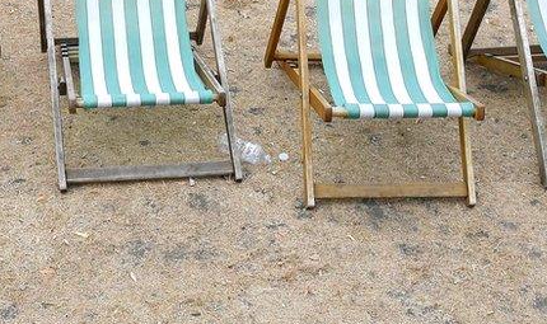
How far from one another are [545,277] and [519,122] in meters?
1.02

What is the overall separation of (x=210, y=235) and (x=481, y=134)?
4.33 ft

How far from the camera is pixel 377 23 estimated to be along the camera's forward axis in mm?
4087

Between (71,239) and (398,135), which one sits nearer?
(71,239)

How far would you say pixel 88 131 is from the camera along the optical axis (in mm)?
4080

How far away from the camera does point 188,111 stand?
426 cm

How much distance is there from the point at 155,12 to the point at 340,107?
0.94 m

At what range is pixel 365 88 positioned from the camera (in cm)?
390

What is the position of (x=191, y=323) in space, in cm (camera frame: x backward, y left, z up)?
(-320, 26, -50)

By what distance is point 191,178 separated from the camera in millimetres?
3820

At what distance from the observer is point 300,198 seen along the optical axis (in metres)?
3.78

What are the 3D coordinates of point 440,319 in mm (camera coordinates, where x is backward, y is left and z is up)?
(-3271, -530, -500)

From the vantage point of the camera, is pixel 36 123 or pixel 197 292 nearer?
pixel 197 292

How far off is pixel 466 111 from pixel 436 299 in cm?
70

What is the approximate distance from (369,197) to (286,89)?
2.86 feet

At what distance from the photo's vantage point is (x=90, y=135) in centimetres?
406

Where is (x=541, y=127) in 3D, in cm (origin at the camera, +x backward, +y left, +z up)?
(-396, -102, 13)

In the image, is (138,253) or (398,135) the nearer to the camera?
(138,253)

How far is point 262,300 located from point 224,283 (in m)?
0.15

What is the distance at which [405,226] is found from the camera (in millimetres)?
3674

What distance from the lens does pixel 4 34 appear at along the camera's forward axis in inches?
184
